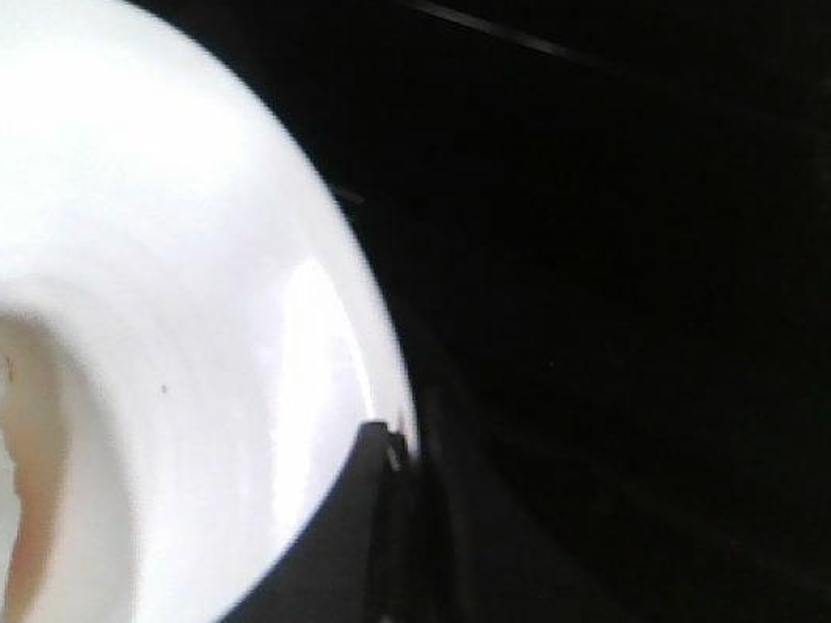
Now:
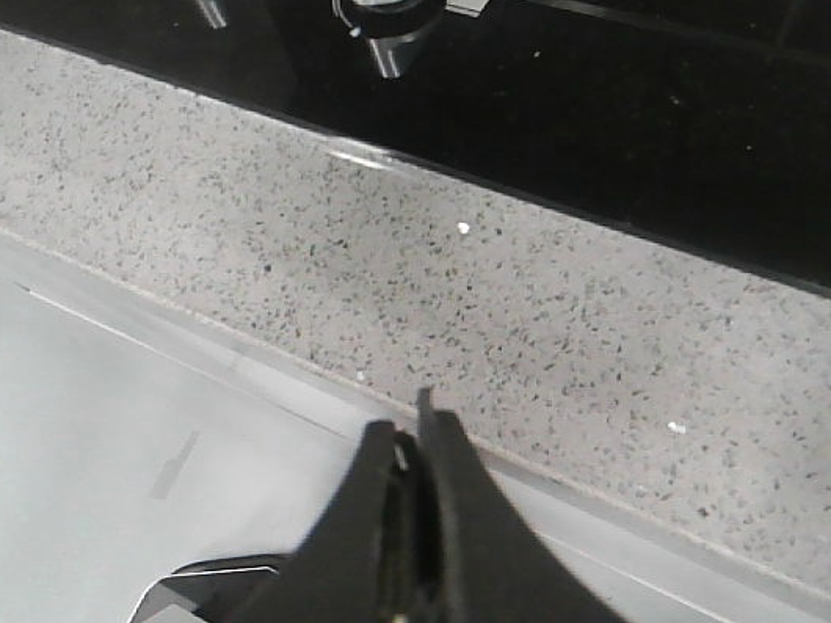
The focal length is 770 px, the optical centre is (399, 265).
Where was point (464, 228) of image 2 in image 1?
out of view
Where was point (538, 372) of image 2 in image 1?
out of view
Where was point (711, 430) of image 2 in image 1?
out of view
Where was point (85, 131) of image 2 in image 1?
out of view
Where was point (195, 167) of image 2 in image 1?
out of view
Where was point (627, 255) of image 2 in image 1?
out of view
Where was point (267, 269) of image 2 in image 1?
out of view
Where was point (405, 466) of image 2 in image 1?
on the gripper
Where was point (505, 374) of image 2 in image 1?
out of view
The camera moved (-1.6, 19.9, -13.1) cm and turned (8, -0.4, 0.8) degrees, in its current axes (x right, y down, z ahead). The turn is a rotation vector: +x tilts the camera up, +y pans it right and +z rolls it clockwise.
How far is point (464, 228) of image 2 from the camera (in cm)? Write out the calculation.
In image 1: out of view, so can't triangulate
Depth by eye ≈ 27.5 cm
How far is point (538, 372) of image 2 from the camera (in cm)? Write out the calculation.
In image 1: out of view, so can't triangulate
Depth by eye ≈ 24.9 cm
